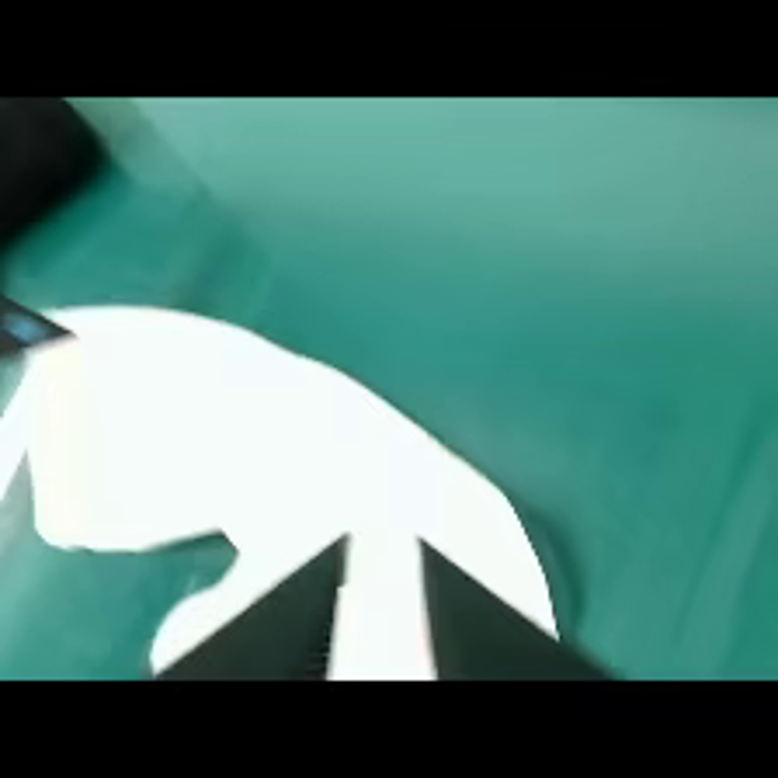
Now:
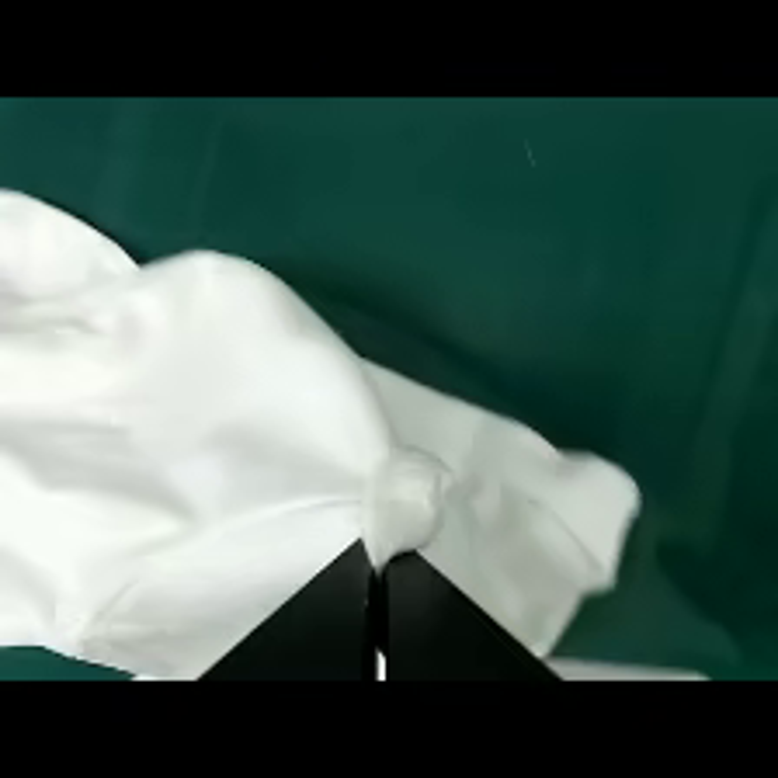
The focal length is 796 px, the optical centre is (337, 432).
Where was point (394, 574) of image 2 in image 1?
on the gripper
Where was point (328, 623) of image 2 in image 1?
on the gripper
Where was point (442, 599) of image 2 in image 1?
on the gripper
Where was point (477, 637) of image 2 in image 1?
on the gripper
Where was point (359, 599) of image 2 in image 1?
on the gripper
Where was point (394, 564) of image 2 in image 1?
on the gripper
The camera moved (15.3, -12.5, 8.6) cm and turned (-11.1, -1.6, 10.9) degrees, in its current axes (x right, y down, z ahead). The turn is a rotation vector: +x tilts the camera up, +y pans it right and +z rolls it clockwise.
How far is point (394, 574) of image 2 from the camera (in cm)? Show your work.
Match in image 1: it moves with the camera, so can't triangulate
Depth ≈ 14.2 cm
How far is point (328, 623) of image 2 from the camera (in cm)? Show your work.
Match in image 1: it moves with the camera, so can't triangulate
Depth ≈ 12.2 cm
